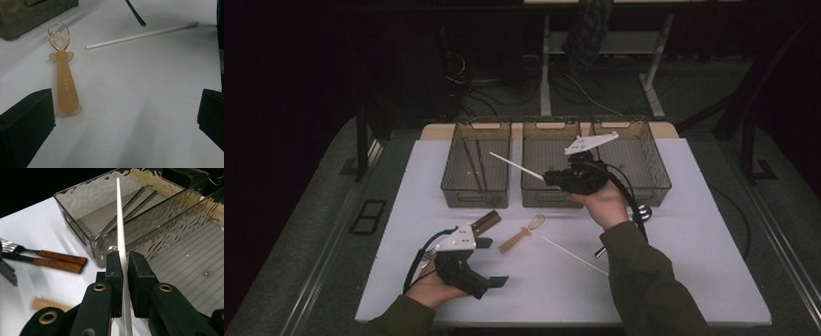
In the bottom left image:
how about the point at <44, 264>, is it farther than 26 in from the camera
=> no
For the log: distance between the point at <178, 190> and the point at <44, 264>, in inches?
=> About 13.1 in apart.
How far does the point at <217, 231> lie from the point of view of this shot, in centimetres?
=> Depth: 29.8 cm.
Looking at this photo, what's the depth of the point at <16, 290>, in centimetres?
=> It's about 25.4 cm away.
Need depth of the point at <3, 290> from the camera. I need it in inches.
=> It's 10.1 in away.
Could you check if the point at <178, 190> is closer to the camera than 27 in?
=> yes
